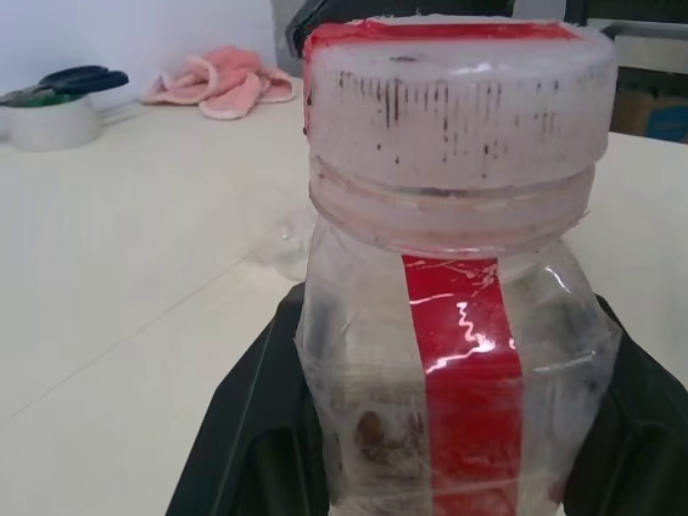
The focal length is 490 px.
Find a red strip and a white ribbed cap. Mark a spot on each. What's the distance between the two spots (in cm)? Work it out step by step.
Red strip: at (469, 355), depth ≈ 5.7 cm
White ribbed cap: at (458, 130), depth ≈ 5.4 cm
Difference in the image plane ≈ 2.6 cm
Depth difference = 5.7 - 5.4 = 0.3 cm
Distance = √(difference in the image plane² + depth difference²) = √(2.6² + 0.3²) = 2.6 cm
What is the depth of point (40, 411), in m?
0.233
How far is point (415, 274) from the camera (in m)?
0.060
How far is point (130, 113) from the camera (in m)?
0.610
